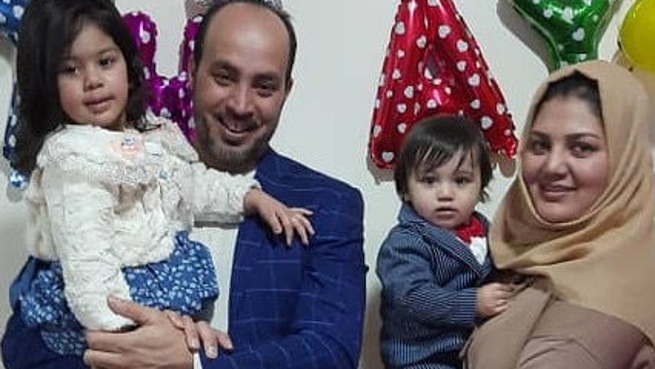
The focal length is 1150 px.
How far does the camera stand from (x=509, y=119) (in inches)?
93.1

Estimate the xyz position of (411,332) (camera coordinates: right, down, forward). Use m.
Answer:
(0.14, 0.25, 1.98)

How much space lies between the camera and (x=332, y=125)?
7.96ft

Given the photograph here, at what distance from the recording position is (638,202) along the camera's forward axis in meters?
1.85

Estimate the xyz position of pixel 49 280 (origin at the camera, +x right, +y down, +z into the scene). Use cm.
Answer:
(-43, 15, 178)

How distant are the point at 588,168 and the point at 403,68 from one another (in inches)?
23.5

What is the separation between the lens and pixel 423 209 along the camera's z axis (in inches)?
77.8

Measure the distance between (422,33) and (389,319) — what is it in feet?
2.10

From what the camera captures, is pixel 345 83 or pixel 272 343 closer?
pixel 272 343

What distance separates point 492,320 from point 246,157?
0.50 meters

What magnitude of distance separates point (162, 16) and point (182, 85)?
0.22m

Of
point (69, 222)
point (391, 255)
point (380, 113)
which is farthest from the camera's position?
point (380, 113)

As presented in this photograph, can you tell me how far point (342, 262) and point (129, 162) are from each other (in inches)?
15.8

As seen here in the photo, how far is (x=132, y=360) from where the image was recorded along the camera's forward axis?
168cm

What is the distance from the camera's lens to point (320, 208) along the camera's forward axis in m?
1.93

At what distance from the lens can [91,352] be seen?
5.52 ft

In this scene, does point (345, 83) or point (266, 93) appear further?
point (345, 83)

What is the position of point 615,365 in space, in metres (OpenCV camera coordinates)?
(0.44, 0.27, 1.75)

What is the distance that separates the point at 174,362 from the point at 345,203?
16.8 inches

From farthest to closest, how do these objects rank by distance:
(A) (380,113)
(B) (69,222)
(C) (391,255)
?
(A) (380,113)
(C) (391,255)
(B) (69,222)

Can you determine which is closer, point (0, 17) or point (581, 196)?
point (581, 196)

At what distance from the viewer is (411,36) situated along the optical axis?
234cm

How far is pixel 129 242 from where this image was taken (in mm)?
1723
